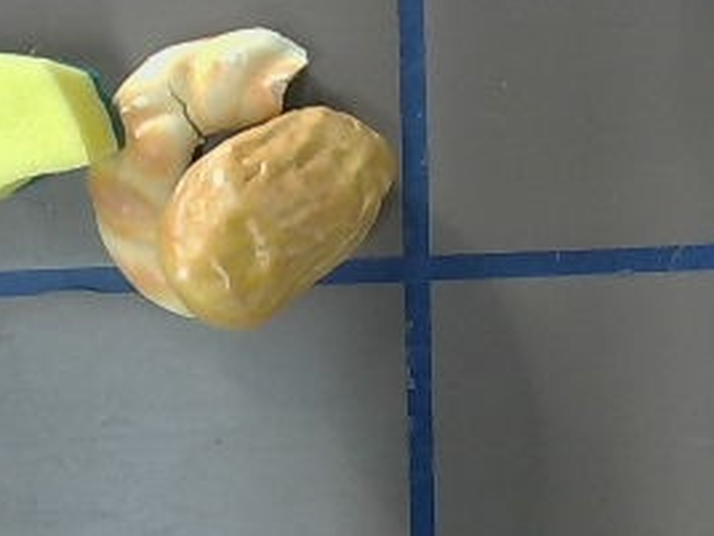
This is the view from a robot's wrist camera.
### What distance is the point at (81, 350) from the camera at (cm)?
about 46.4 centimeters

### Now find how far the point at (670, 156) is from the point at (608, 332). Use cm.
about 7.0 centimeters

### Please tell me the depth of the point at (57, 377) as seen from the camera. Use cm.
about 46.4 centimeters

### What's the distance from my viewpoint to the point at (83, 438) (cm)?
about 46.6 centimeters

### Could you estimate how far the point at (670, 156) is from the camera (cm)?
about 46.7 centimeters

